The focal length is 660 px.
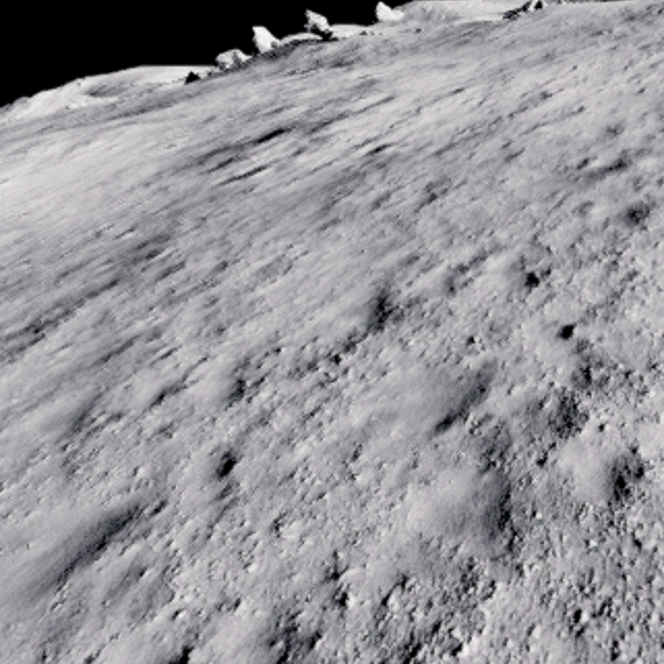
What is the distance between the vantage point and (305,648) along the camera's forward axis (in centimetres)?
540

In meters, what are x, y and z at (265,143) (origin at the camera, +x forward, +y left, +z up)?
(19.30, 1.85, 5.55)

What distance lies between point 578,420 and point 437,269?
397 cm

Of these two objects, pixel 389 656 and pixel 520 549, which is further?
pixel 520 549

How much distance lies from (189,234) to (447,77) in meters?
13.6

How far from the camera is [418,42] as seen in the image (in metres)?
38.7

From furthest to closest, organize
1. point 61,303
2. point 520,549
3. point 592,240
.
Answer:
point 61,303
point 592,240
point 520,549

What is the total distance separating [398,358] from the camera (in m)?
8.21

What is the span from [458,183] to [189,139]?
11660 millimetres

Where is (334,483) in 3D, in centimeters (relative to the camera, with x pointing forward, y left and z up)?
(678, -7, -146)

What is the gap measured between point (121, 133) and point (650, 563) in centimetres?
2213

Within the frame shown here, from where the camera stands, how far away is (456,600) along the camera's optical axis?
5277 mm

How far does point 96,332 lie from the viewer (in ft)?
37.2

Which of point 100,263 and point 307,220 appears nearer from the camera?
point 307,220

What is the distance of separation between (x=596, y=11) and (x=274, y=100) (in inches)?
723

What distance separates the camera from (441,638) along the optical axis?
16.6 ft

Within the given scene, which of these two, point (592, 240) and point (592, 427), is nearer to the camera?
point (592, 427)

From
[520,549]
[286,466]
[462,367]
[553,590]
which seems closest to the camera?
[553,590]

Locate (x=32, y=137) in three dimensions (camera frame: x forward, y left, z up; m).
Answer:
(23.86, 10.14, 6.82)

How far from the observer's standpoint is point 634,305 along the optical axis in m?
7.63

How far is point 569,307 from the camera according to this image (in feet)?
26.2

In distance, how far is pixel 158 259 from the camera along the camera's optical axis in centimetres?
1340

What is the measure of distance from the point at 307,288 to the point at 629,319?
5007 millimetres
